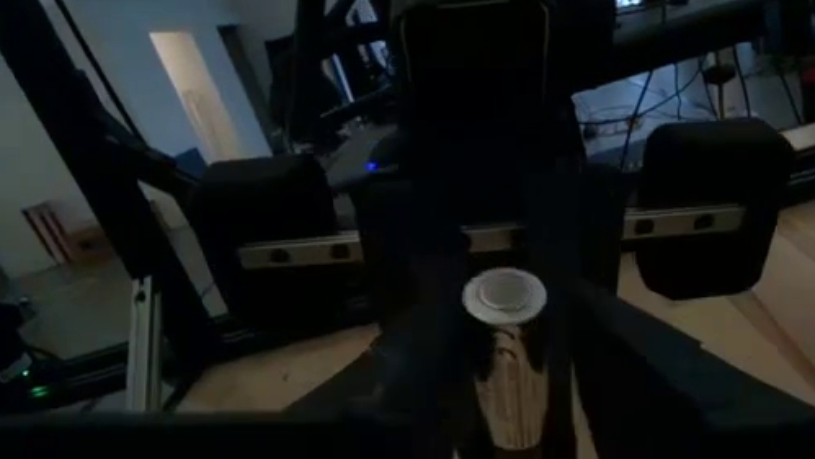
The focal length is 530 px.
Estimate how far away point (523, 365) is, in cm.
9.2
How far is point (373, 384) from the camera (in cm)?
6.2
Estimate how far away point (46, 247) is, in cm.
427.9
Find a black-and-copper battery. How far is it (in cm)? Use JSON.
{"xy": [505, 293], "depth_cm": 9.3}
